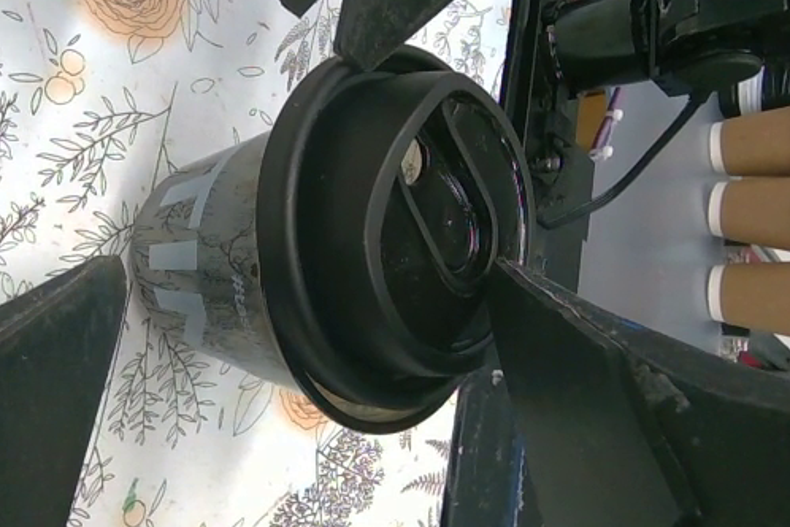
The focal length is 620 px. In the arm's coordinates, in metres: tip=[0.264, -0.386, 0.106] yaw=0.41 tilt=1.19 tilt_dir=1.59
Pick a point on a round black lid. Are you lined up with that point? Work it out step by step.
Round black lid: at (395, 230)
Where the gripper would land if lowered straight down: (305, 273)
Gap right in the picture ≈ 0.003 m
Gap up in the picture ≈ 0.009 m
Picture right, in the arm's axes = (cos(yaw), sin(yaw)) = (cos(0.41), sin(0.41)) = (0.917, 0.399)
Picture up, in the arm's axes = (-sin(yaw), cos(yaw)) = (-0.399, 0.917)
Move = gap right × picture right + gap up × picture up = 0.003 × (0.917, 0.399) + 0.009 × (-0.399, 0.917) = (-0.001, 0.009) m
Goal = tip + move = (0.264, -0.386) + (-0.001, 0.009) = (0.263, -0.377) m
Length of the move = √((-0.001)² + 0.009²) = 0.009 m
Lined up (within 0.02 m)? 0.009 < 0.02, so yes
